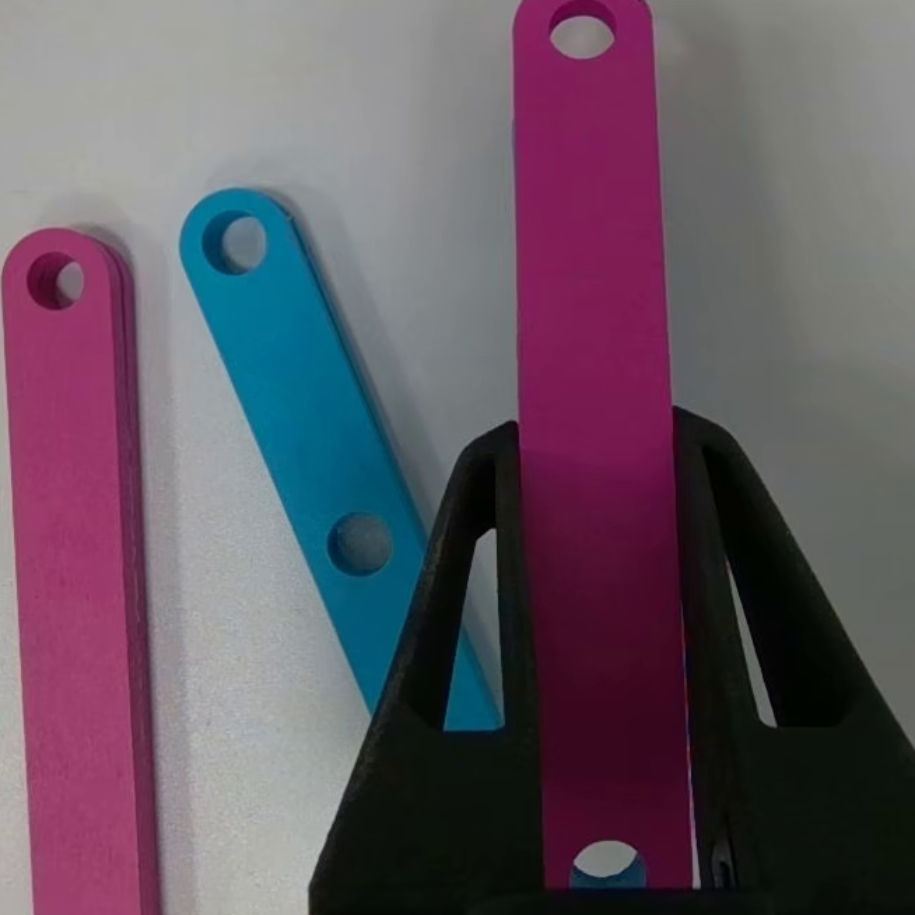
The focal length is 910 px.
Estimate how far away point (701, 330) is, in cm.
14.6
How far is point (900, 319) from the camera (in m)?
0.145
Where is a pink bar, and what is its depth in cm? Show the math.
Pixel: (593, 349)
Opposite edges: (520, 435), (672, 428)
Apparent size = sqrt((672 - 520)**2 + (435 - 428)**2) = 152 px
Physical size ~ 2.0 cm
Distance = focal length * physical size / apparent size = 910 * 2.0 / 152 = 12.0 cm
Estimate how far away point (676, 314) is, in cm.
14.6
